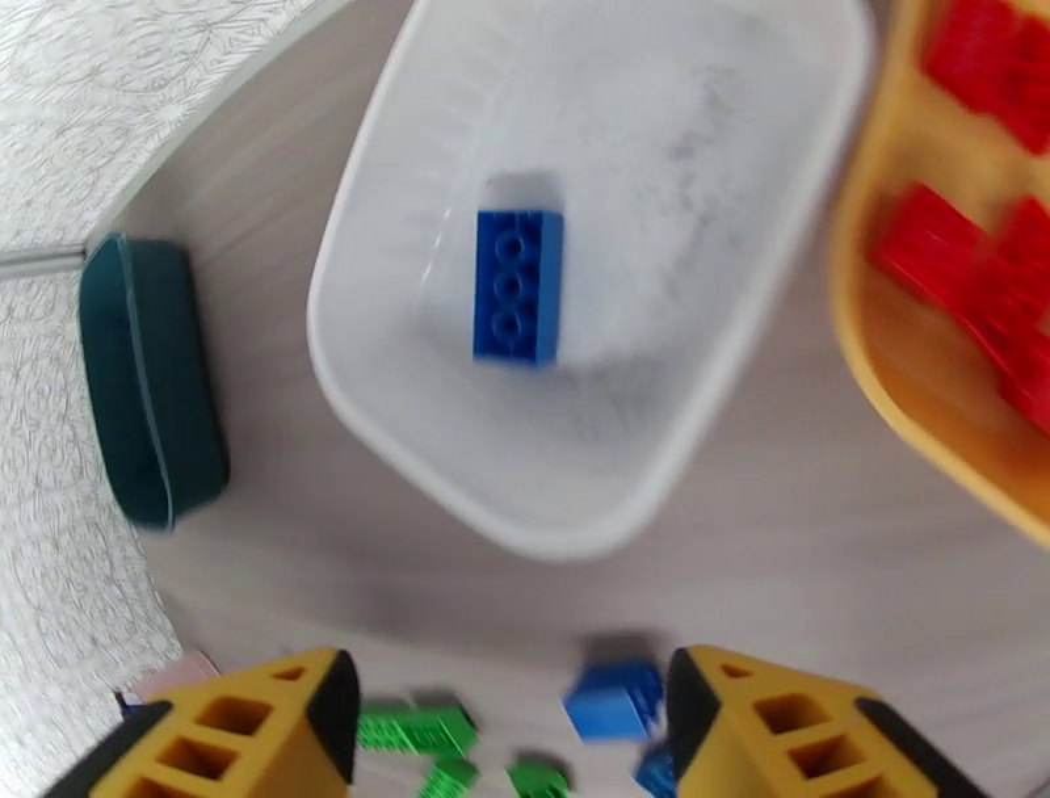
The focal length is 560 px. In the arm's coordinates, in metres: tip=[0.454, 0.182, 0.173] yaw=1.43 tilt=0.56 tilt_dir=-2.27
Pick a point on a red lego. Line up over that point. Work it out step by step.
Red lego: pixel (927, 251)
Spot straight below the gripper: (699, 457)
Gap right in the image ≈ 0.086 m
Gap up in the image ≈ 0.088 m
Image right, in the arm's axes = (cos(yaw), sin(yaw)) = (cos(1.43), sin(1.43)) = (0.140, 0.990)
Image up, in the arm's axes = (-sin(yaw), cos(yaw)) = (-0.990, 0.140)
Move = gap right × image right + gap up × image up = 0.086 × (0.140, 0.990) + 0.088 × (-0.990, 0.140) = (-0.075, 0.097) m
Goal = tip + move = (0.454, 0.182) + (-0.075, 0.097) = (0.379, 0.279) m
Distance to move = √((-0.075)² + 0.097²) = 0.123 m
Lined up to begin with (within 0.02 m)? 0.123 ≥ 0.02, so no
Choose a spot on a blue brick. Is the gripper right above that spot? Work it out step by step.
Blue brick: pixel (654, 775)
Spot straight below the gripper: (699, 457)
Gap right in the image ≈ 0.005 m (as if seen from straight overhead; perspective puts the point's pixel left of the landing spot)
Gap up in the image ≈ -0.182 m
Image right, in the arm's axes = (cos(yaw), sin(yaw)) = (cos(1.43), sin(1.43)) = (0.140, 0.990)
Image up, in the arm's axes = (-sin(yaw), cos(yaw)) = (-0.990, 0.140)
Move = gap right × image right + gap up × image up = 0.005 × (0.140, 0.990) + (-0.182) × (-0.990, 0.140) = (0.181, -0.021) m
Goal = tip + move = (0.454, 0.182) + (0.181, -0.021) = (0.635, 0.161) m
Distance to move = √(0.181² + (-0.021)²) = 0.182 m
Lined up (within 0.02 m)? 0.182 ≥ 0.02, so no
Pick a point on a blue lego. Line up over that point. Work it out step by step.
Blue lego: pixel (519, 242)
Spot straight below the gripper: (699, 457)
Gap right in the image ≈ -0.072 m
Gap up in the image ≈ 0.089 m
Image right, in the arm's axes = (cos(yaw), sin(yaw)) = (cos(1.43), sin(1.43)) = (0.140, 0.990)
Image up, in the arm's axes = (-sin(yaw), cos(yaw)) = (-0.990, 0.140)
Move = gap right × image right + gap up × image up = -0.072 × (0.140, 0.990) + 0.089 × (-0.990, 0.140) = (-0.098, -0.059) m
Goal = tip + move = (0.454, 0.182) + (-0.098, -0.059) = (0.356, 0.123) m
Distance to move = √((-0.098)² + (-0.059)²) = 0.114 m
Lined up to begin with (within 0.02 m)? 0.114 ≥ 0.02, so no
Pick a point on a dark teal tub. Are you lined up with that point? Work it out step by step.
Dark teal tub: pixel (139, 331)
Spot straight below the gripper: (699, 457)
Gap right in the image ≈ -0.350 m
Gap up in the image ≈ 0.059 m
Image right, in the arm's axes = (cos(yaw), sin(yaw)) = (cos(1.43), sin(1.43)) = (0.140, 0.990)
Image up, in the arm's axes = (-sin(yaw), cos(yaw)) = (-0.990, 0.140)
Move = gap right × image right + gap up × image up = -0.350 × (0.140, 0.990) + 0.059 × (-0.990, 0.140) = (-0.107, -0.338) m
Goal = tip + move = (0.454, 0.182) + (-0.107, -0.338) = (0.347, -0.156) m
Distance to move = √((-0.107)² + (-0.338)²) = 0.355 m
Lined up (within 0.02 m)? 0.355 ≥ 0.02, so no
